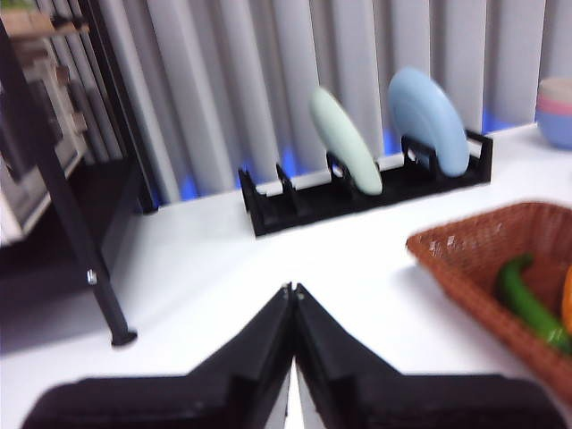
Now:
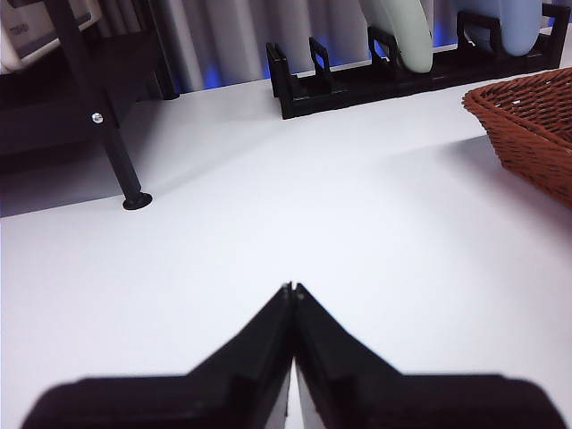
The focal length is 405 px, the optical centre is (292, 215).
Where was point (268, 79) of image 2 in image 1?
[240, 192]
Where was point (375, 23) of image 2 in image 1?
[331, 151]
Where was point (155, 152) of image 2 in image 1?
[138, 277]
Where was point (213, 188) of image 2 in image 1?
[194, 320]
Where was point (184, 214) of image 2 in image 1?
[169, 352]
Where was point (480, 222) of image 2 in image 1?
[428, 356]
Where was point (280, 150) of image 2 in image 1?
[254, 275]
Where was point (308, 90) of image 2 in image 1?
[277, 210]
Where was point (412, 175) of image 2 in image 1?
[370, 304]
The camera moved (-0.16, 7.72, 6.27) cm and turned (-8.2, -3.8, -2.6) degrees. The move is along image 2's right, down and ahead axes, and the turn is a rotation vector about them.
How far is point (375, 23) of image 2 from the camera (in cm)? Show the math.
In image 1: (331, 151)
Lens distortion: small
With the camera's turn undone = (331, 151) rotated by (8.2, 3.8, 2.6) degrees = (365, 91)
Shift in y = 91 − 23 = 68 px
Pixels from centre = 91 − 215 = -124 px
Depth = (focal length × move down − pixels from centre × move ahead) ÷ shift = (405 × 7.72 − (-124) × 6.27) ÷ 68 = (3126.6 − (-777.48)) ÷ 68 = 3904.08 ÷ 68 = 57.4 cm
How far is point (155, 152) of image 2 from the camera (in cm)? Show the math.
In image 1: (138, 277)
Lens distortion: small
With the camera's turn undone = (138, 277) rotated by (8.2, 3.8, 2.6) degrees = (168, 212)
Shift in y = 212 − 152 = 60 px
Pixels from centre = 212 − 215 = -3 px
Depth = (focal length × move down − pixels from centre × move ahead) ÷ shift = (405 × 7.72 − (-3) × 6.27) ÷ 60 = (3126.6 − (-18.81)) ÷ 60 = 3145.41 ÷ 60 = 52.4 cm
